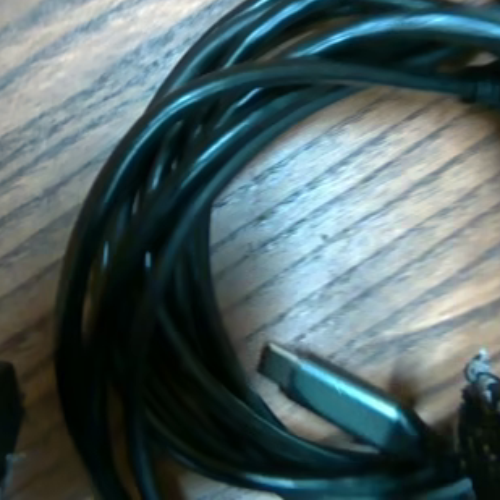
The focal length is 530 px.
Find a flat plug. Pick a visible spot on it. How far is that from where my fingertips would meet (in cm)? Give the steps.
Where the fingertips would meet: pixel (241, 396), depth ~ 9.5 cm
Flat plug: pixel (335, 397), depth ~ 11.0 cm
Ahead = object depth - fingertip depth = 11.0 - 9.5 = 1.5 cm
Right of the fingertips ~ 1.9 cm
Down from the fingertips ~ 0.5 cm
Distance = sqrt(ahead**2 + right**2 + down**2) = sqrt(1.5**2 + 1.9**2 + 0.5**2) = 2.5 cm
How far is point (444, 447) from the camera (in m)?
0.112
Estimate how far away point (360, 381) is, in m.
0.112
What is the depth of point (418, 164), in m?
0.118
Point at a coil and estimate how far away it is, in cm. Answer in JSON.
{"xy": [377, 209], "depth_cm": 11.6}
